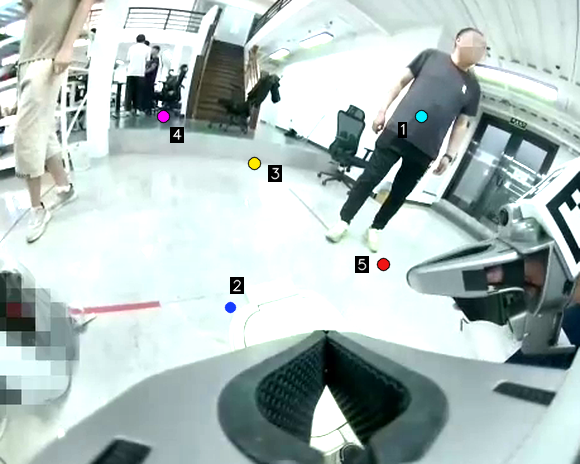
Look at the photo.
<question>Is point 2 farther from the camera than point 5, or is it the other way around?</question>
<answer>Point 5.</answer>
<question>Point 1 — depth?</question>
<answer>~0.928 metres.</answer>
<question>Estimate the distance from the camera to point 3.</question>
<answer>~2.611 metres.</answer>
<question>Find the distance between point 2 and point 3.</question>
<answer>~2.261 metres.</answer>
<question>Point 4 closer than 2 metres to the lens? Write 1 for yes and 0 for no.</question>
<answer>0</answer>
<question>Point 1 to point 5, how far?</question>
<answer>~1.057 metres.</answer>
